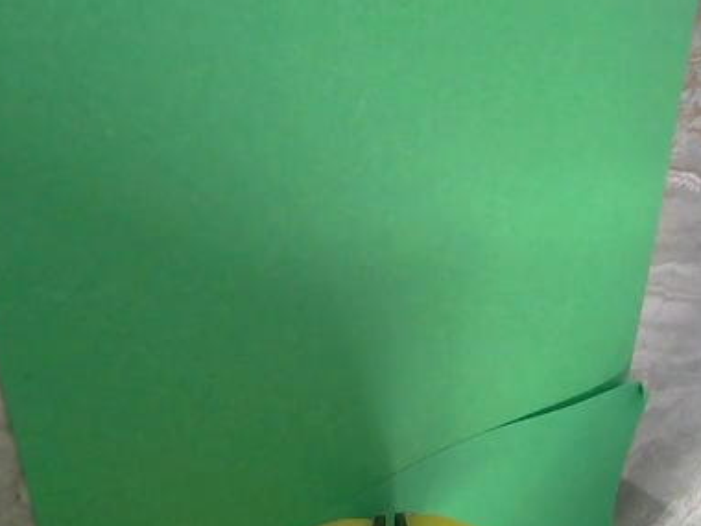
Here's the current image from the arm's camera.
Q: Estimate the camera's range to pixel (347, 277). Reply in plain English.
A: It's about 3.0 inches away.
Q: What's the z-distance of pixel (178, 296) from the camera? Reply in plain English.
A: Depth: 2.5 inches.
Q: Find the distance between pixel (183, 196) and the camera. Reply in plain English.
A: 2.4 inches.
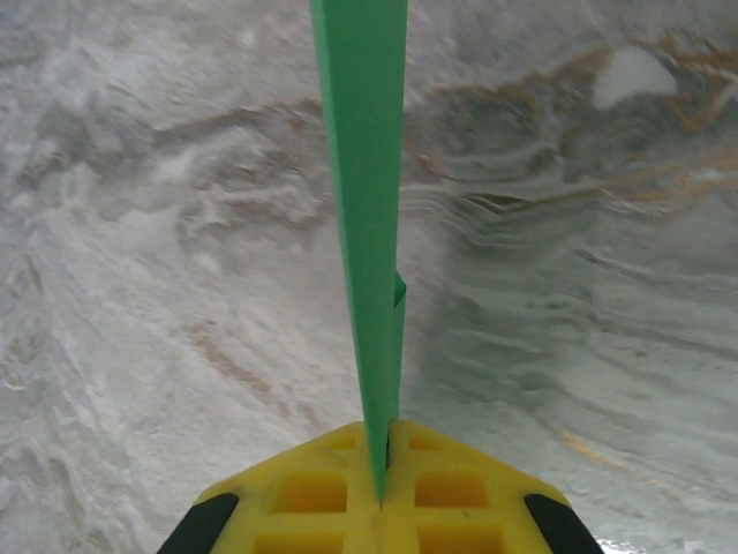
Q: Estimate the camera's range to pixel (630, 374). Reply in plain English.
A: It's about 5.2 inches away.
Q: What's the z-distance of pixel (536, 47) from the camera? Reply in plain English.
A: Depth: 5.9 inches.
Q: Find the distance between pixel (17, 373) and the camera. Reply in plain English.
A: 14.3 inches.
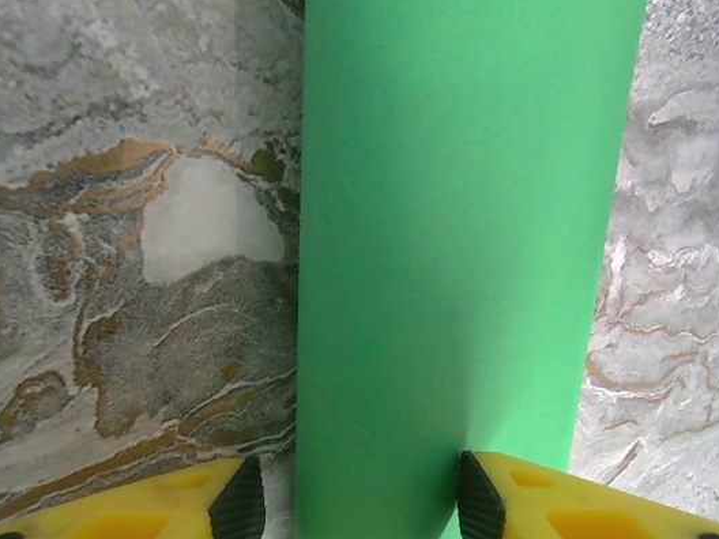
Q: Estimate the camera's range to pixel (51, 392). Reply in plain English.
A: It's about 2.8 inches away.
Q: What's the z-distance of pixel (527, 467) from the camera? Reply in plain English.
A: Depth: 3.1 inches.
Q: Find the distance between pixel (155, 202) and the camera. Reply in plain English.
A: 2.9 inches.
